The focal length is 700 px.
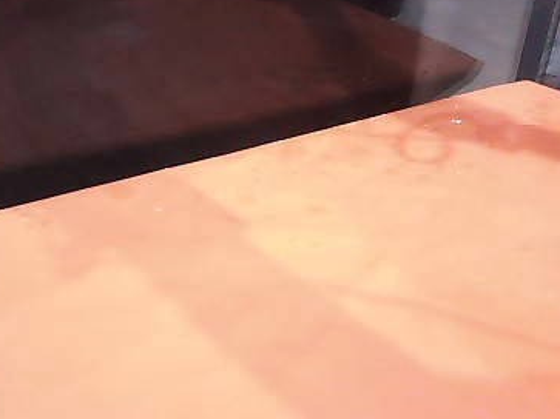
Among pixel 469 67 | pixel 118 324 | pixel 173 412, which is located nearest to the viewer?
pixel 173 412

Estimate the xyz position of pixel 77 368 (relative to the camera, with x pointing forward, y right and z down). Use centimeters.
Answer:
(36.2, -10.6, 8.4)

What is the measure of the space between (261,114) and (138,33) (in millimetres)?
274

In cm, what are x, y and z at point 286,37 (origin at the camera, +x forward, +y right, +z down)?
(83.9, 0.7, -20.6)

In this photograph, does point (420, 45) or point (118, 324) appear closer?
point (118, 324)

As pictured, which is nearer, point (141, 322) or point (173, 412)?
point (173, 412)

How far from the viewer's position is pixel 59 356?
368 mm

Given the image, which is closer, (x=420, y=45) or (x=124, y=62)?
(x=124, y=62)

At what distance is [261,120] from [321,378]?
330 mm

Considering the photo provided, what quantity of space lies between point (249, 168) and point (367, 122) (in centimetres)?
14.1

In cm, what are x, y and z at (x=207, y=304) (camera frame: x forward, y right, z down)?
(41.2, -4.3, 5.6)

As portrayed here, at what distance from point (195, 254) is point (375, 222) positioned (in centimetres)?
13.1

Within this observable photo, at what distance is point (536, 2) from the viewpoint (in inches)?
33.03

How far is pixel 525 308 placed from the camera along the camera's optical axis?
0.424 m

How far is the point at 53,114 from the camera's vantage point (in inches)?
24.84

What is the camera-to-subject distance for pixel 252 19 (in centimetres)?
89.5

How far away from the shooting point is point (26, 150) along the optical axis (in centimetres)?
57.3

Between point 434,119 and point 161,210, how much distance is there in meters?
0.284

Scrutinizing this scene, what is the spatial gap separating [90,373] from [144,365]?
0.028 m

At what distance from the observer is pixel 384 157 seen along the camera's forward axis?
0.580 meters

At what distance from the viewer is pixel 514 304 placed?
428mm

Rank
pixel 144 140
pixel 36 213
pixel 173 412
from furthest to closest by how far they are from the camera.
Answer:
pixel 144 140
pixel 36 213
pixel 173 412

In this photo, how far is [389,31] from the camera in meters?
0.867
